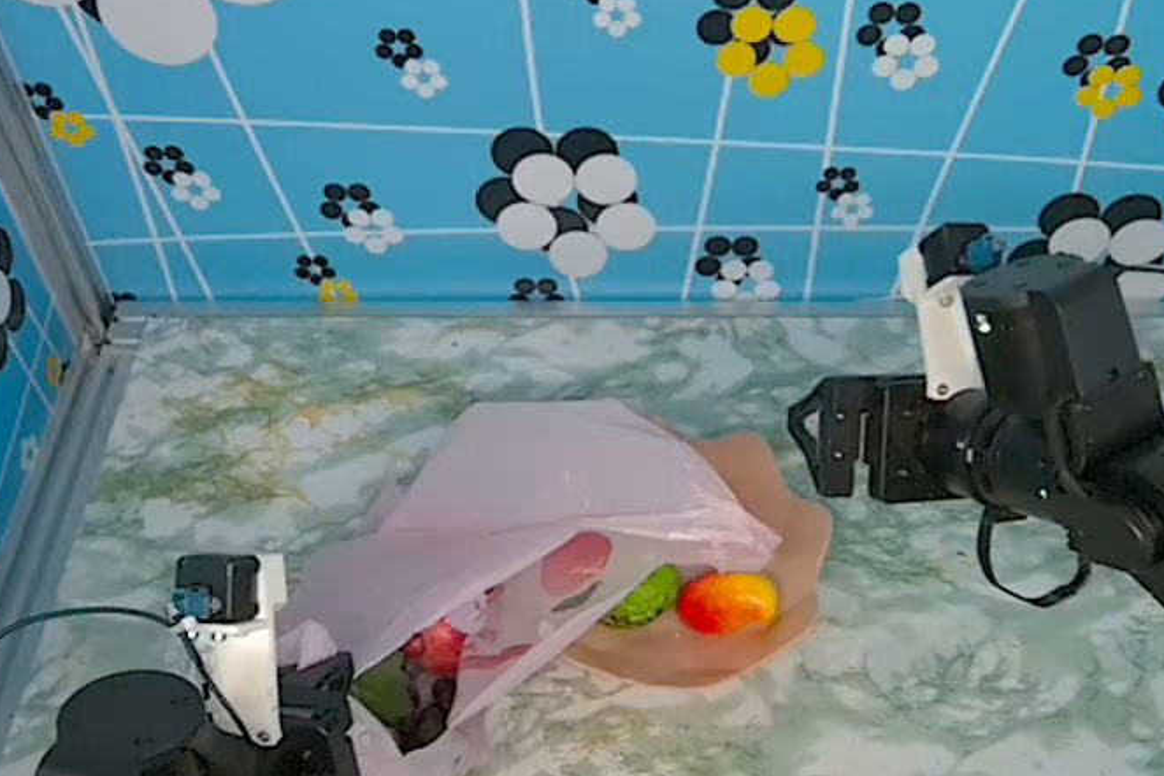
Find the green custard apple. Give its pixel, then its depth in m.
(655, 592), 0.964 m
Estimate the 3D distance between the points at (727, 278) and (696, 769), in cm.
50.1
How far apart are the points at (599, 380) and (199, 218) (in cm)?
39.9
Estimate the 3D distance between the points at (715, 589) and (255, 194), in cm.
56.2
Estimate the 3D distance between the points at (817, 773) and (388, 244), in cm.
62.9
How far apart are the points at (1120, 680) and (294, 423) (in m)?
0.72
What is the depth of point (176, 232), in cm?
120.8
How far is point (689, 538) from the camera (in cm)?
82.2
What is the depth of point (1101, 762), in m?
0.94
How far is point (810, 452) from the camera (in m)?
0.73
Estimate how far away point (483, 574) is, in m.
0.81
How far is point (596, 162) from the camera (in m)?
1.15
